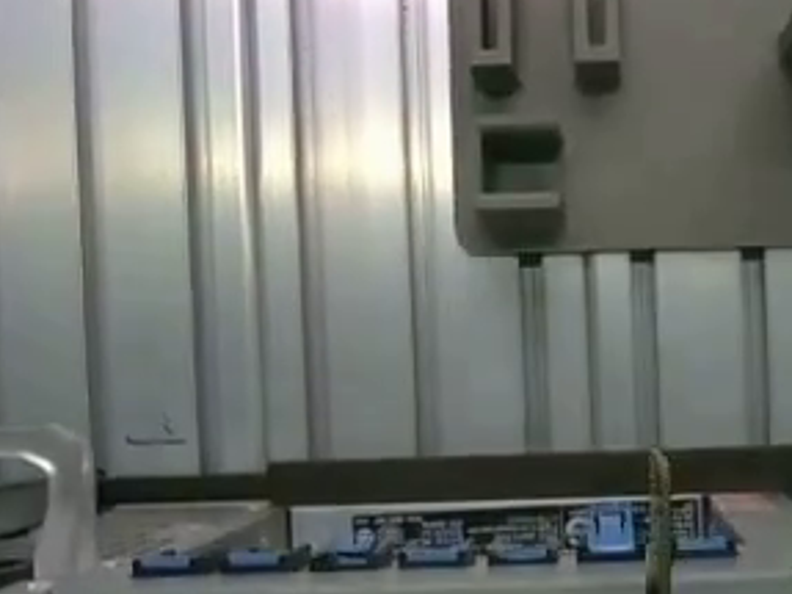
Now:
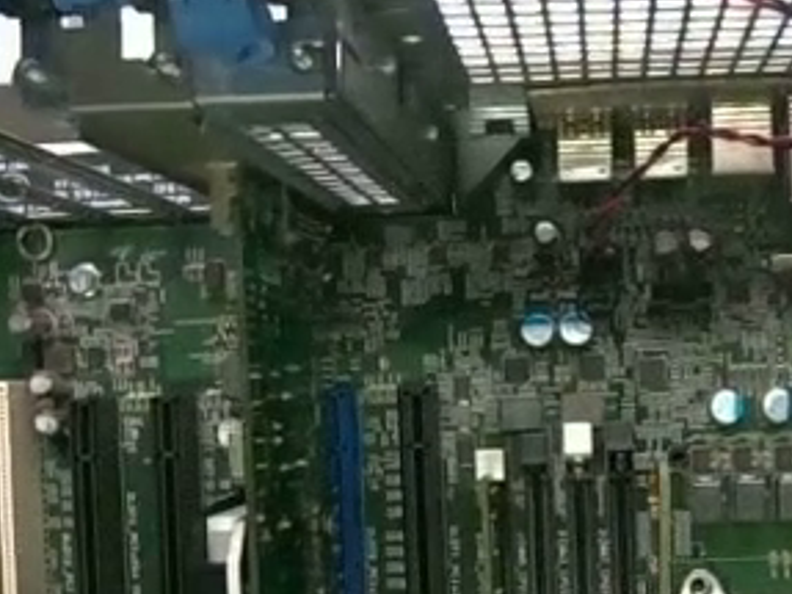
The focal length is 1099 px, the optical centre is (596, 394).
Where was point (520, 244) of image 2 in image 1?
hidden
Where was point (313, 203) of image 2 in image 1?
hidden
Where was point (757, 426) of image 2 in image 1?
out of view
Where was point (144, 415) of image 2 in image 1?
out of view
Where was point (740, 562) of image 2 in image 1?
out of view
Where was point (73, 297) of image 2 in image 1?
out of view
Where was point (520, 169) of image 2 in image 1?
hidden
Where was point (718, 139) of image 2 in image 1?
out of view
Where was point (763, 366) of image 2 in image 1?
out of view
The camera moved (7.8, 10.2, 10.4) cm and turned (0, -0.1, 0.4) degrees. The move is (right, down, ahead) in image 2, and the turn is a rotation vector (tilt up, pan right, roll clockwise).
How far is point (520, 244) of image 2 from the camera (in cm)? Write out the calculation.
Same point in image 1: hidden, so can't triangulate
Depth by eye ≈ 27.2 cm
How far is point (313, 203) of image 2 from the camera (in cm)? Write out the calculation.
Same point in image 1: hidden, so can't triangulate
Depth by eye ≈ 24.3 cm
